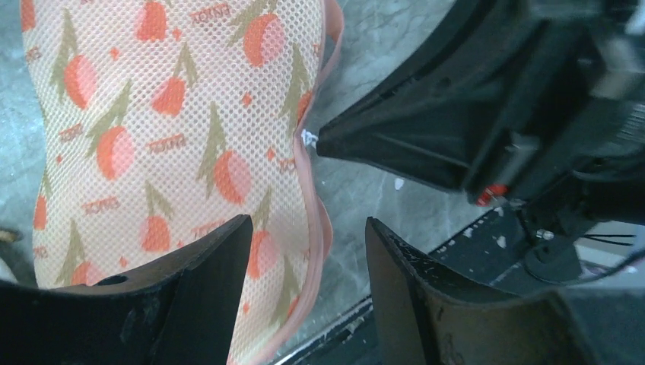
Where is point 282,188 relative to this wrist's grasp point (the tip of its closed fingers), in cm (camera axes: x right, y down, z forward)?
(-1.5, -1.5, 2.7)

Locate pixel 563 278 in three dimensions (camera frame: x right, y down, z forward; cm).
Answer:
(25.7, 10.0, 34.4)

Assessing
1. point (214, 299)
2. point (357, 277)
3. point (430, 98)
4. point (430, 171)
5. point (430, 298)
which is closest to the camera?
point (430, 298)

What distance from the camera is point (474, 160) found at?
147 millimetres

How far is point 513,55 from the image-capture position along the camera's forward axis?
10.2cm

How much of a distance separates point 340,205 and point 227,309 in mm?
174

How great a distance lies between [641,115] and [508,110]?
39 millimetres

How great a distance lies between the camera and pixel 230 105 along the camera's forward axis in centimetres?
17.6

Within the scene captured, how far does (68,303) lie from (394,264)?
72 millimetres

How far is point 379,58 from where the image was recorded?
27.7 cm

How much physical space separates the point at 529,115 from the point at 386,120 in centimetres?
5.6

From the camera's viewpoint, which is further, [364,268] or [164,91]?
[364,268]

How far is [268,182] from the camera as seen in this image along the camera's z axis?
17.7 cm

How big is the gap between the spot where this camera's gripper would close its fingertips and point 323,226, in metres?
0.032

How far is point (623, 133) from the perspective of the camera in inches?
4.45

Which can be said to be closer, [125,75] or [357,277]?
[125,75]

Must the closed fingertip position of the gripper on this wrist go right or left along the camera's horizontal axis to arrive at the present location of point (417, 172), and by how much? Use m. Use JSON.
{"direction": "right", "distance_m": 0.056}

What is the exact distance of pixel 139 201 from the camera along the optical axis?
7.33 inches

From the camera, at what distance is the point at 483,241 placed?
317 millimetres

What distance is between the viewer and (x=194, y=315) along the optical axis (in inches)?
3.24

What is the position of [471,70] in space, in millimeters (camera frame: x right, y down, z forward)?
(51, -39, 111)

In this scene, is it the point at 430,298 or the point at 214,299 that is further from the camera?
the point at 214,299

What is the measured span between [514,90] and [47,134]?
0.795 feet

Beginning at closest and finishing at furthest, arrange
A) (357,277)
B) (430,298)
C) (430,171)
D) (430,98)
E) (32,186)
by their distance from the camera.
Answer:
(430,298), (430,98), (430,171), (32,186), (357,277)

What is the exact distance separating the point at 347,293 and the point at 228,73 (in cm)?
20.1

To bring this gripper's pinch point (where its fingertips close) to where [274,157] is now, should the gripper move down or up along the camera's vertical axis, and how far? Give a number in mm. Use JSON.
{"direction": "up", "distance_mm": 32}

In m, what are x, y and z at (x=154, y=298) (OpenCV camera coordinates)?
(-0.032, 0.022, 0.063)
